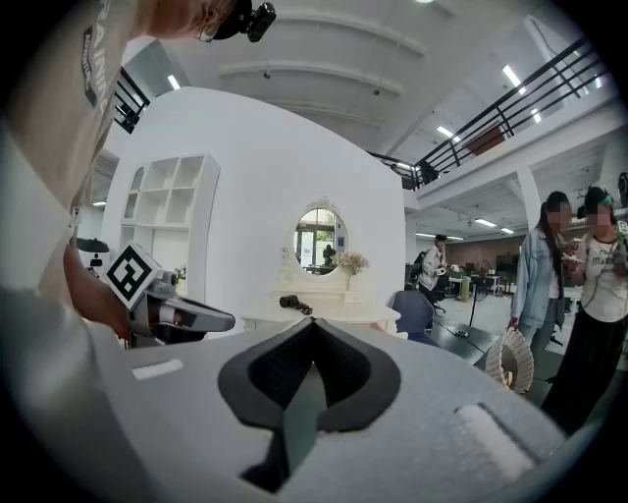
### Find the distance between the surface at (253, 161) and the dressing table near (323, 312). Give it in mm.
Roughly 1386 mm.

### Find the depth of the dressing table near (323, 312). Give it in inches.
Roughly 34.2 in.

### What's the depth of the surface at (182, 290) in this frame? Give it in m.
Roughly 0.895 m.

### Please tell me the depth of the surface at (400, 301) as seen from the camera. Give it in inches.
Roughly 46.4 in.

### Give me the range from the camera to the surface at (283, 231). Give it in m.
Roughly 1.196 m.

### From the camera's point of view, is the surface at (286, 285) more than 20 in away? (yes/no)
Yes.

